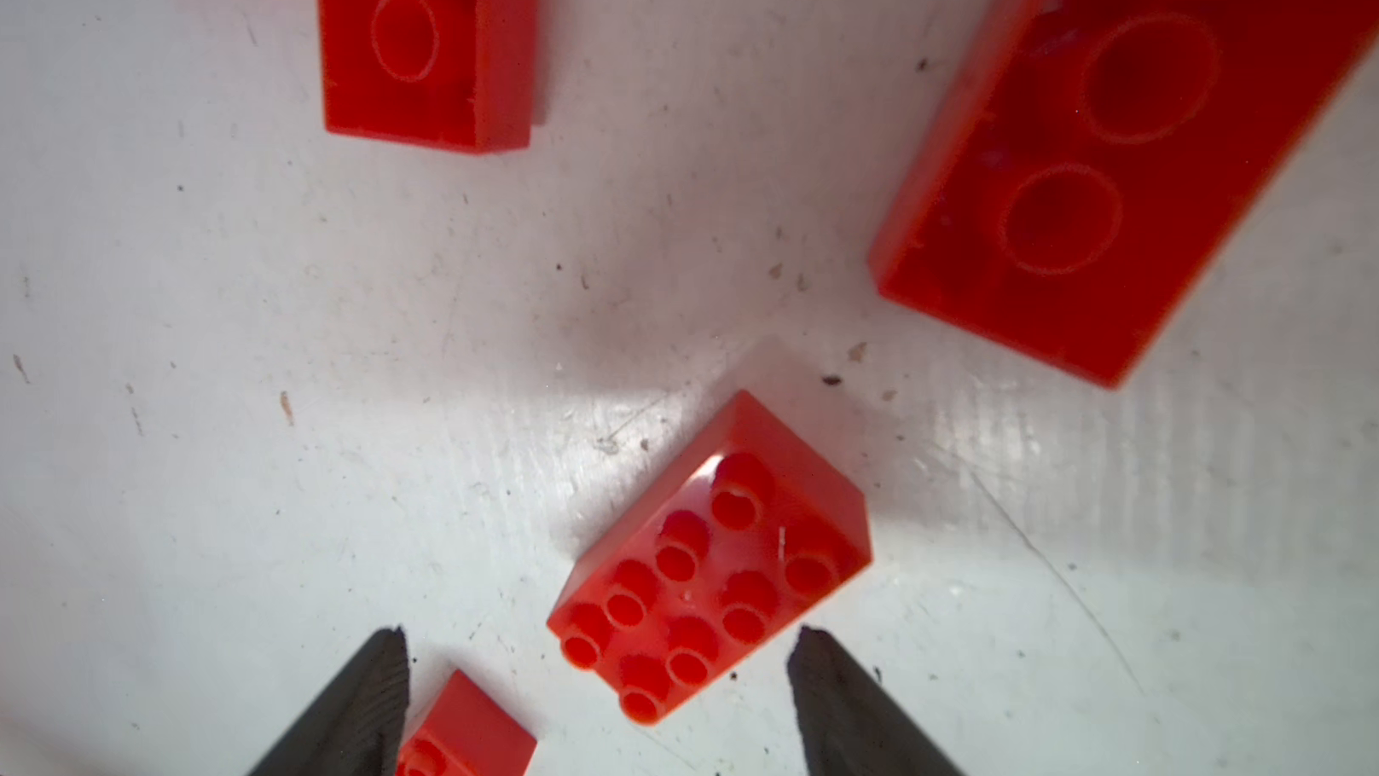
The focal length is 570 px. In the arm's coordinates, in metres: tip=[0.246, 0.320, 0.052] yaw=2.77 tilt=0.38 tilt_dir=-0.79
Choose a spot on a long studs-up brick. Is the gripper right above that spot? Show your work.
Long studs-up brick: at (713, 578)
Where the gripper would land: (645, 575)
Error right in the picture ≈ 0.013 m
Error up in the picture ≈ 0.002 m
Picture right, in the arm's axes = (cos(yaw), sin(yaw)) = (cos(2.77), sin(2.77)) = (-0.932, 0.363)
Picture up, in the arm's axes = (-sin(yaw), cos(yaw)) = (-0.363, -0.932)
Move = error right × picture right + error up × picture up = 0.013 × (-0.932, 0.363) + 0.002 × (-0.363, -0.932) = (-0.013, 0.003) m
New position = tip + move = (0.246, 0.320) + (-0.013, 0.003) = (0.233, 0.323) m
Distance to move = √((-0.013)² + 0.003²) = 0.013 m
Lined up (within 0.02 m)? 0.013 < 0.02, so yes
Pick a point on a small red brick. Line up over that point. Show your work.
Small red brick: at (462, 755)
Where the gripper would land: (645, 575)
Error right in the picture ≈ -0.051 m
Error up in the picture ≈ -0.073 m
Picture right, in the arm's axes = (cos(yaw), sin(yaw)) = (cos(2.77), sin(2.77)) = (-0.932, 0.363)
Picture up, in the arm's axes = (-sin(yaw), cos(yaw)) = (-0.363, -0.932)
Move = error right × picture right + error up × picture up = -0.051 × (-0.932, 0.363) + (-0.073) × (-0.363, -0.932) = (0.074, 0.050) m
New position = tip + move = (0.246, 0.320) + (0.074, 0.050) = (0.320, 0.370) m
Distance to move = √(0.074² + 0.050²) = 0.089 m
Already lined up (within 0.02 m)? 0.089 ≥ 0.02, so no
